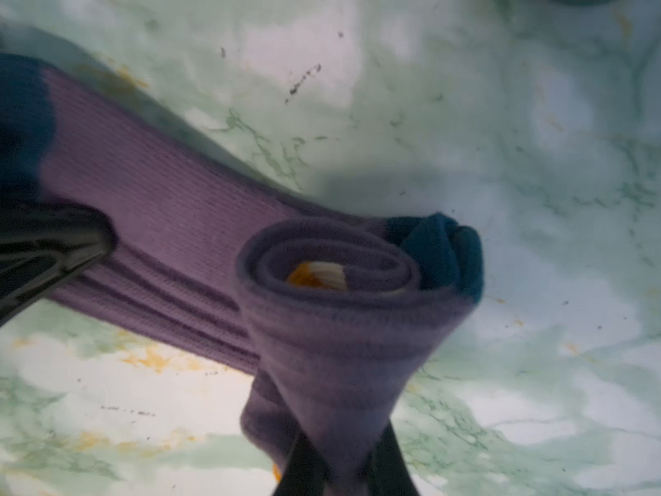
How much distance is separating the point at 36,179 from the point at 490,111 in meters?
0.15

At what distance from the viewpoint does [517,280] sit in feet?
0.33

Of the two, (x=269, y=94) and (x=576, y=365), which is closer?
(x=269, y=94)

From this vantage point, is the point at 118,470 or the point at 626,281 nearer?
the point at 626,281

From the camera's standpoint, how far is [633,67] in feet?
0.25

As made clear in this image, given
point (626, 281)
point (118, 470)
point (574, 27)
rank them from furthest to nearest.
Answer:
point (118, 470), point (626, 281), point (574, 27)

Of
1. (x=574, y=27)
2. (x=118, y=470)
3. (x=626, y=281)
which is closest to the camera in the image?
(x=574, y=27)

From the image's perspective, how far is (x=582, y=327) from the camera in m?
0.10

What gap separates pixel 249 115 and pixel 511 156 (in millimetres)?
85

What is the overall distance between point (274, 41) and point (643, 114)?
11.3 cm

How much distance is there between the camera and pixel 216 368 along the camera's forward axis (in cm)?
12.7

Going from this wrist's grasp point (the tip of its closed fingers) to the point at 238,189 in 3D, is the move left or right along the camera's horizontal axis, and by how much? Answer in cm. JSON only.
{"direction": "left", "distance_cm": 3.2}

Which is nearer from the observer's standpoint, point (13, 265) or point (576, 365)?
point (13, 265)

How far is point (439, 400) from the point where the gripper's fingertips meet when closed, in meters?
0.06

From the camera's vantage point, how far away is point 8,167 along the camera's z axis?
94 mm

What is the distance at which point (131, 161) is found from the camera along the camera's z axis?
91 millimetres

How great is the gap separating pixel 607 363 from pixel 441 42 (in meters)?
0.13

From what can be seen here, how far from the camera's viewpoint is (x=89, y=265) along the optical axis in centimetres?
9.9

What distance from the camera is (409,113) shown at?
8.6 cm

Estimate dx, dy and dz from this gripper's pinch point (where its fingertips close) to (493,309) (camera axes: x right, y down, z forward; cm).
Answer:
(6.1, -2.6, 1.0)

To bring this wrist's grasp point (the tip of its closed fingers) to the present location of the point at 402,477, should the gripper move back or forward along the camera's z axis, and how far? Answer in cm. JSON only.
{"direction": "back", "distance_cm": 3.6}

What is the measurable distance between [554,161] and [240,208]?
0.10 meters

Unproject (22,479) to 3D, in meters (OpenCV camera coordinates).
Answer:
(-0.175, 0.122, 0.166)

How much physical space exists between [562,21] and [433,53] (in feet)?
0.12

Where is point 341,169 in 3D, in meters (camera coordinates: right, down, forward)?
(0.004, -0.025, 0.093)

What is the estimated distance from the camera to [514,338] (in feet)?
0.36

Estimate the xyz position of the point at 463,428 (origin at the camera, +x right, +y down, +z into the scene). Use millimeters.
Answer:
(61, 77, 127)
